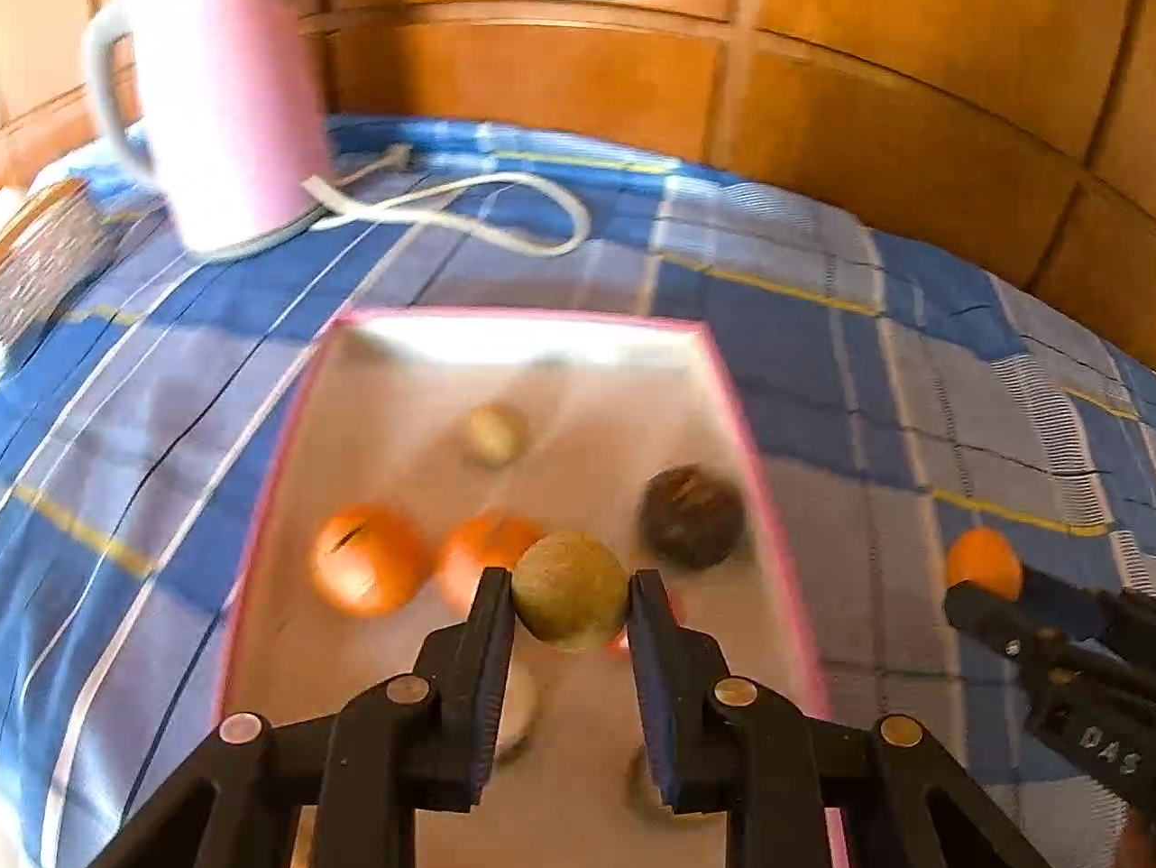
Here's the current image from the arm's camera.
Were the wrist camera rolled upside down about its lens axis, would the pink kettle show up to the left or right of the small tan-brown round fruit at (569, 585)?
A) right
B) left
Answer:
A
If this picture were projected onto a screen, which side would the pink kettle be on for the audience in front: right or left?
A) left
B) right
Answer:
A
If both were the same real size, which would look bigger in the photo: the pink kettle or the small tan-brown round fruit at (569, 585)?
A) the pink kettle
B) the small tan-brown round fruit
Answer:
B
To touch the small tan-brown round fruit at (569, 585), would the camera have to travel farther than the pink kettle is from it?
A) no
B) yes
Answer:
A
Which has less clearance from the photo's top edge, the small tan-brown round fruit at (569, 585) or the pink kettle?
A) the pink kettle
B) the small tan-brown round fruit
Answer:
A
